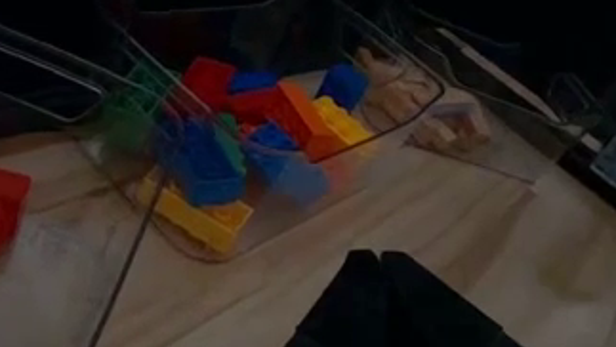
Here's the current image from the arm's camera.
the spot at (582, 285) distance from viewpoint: 594 millimeters
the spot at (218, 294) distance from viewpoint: 394 millimeters
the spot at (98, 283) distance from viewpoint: 362 millimeters
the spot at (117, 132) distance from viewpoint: 430 millimeters
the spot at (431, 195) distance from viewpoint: 604 millimeters
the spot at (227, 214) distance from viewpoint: 406 millimeters
